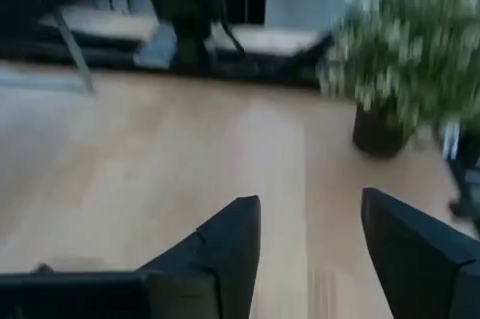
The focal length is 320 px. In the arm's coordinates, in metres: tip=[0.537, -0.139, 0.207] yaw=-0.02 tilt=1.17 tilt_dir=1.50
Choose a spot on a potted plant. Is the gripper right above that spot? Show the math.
Potted plant: at (421, 60)
Going straight down, the gripper lands: below the picture
Offset right in the picture ~ 0.110 m
Offset up in the picture ~ 0.169 m
Picture right, in the arm's axes = (cos(yaw), sin(yaw)) = (cos(-0.02), sin(-0.02)) = (1.000, -0.020)
Picture up, in the arm's axes = (-sin(yaw), cos(yaw)) = (0.020, 1.000)
Move = offset right * picture right + offset up * picture up = 0.110 * (1.000, -0.020) + 0.169 * (0.020, 1.000) = (0.113, 0.167) m
Goal = tip + move = (0.537, -0.139) + (0.113, 0.167) = (0.650, 0.028) m
Length of the move = sqrt(0.113**2 + 0.167**2) = 0.202 m
Lined up (within 0.02 m)? 0.202 >= 0.02, so no
